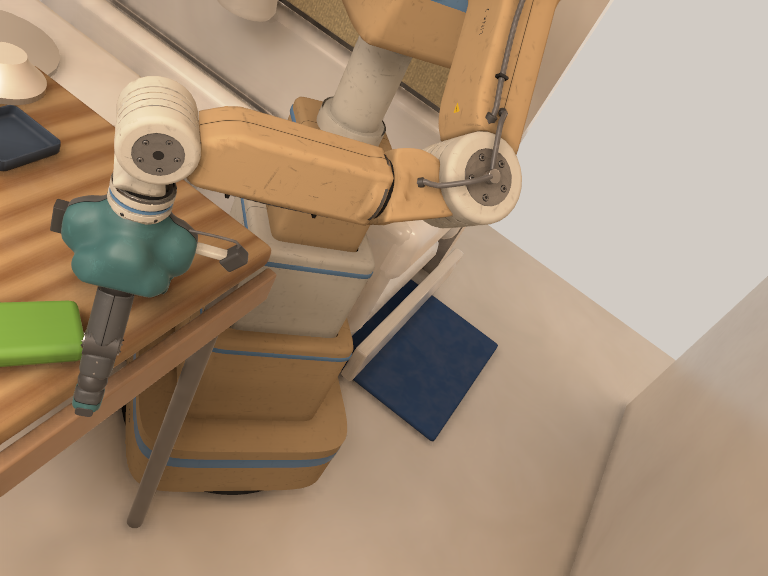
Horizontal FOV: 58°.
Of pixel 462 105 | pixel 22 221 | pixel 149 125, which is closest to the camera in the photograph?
pixel 149 125

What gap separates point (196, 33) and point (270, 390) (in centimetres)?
160.8

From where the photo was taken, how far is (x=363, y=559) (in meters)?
1.711

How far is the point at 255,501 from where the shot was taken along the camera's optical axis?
5.576ft

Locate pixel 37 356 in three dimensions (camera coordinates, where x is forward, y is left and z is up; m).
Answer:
(0.713, 0.359, -0.071)

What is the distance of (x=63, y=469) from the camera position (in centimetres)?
155.9

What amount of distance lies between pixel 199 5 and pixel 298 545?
1900mm

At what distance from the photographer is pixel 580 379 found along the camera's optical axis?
8.498ft

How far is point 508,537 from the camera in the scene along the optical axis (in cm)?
194.3

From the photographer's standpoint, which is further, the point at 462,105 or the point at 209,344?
the point at 209,344

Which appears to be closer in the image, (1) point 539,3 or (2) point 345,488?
(1) point 539,3

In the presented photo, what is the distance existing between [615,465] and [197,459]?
4.511ft

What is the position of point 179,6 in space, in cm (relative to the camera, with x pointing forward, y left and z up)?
(253.7, 75.4, 103.8)

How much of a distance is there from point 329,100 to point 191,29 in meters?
1.557

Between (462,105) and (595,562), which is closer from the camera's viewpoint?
(462,105)

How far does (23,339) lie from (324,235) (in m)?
0.695

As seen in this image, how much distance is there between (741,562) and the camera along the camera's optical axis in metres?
1.230

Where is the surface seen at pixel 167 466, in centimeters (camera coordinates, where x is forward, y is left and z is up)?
(153.2, 48.2, -39.7)

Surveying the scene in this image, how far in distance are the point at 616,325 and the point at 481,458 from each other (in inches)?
45.77

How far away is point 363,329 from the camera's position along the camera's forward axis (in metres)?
2.256

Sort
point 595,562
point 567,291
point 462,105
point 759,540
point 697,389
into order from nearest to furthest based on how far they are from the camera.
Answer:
1. point 462,105
2. point 759,540
3. point 595,562
4. point 697,389
5. point 567,291

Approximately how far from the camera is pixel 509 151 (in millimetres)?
736

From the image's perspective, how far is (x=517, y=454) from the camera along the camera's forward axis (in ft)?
7.161
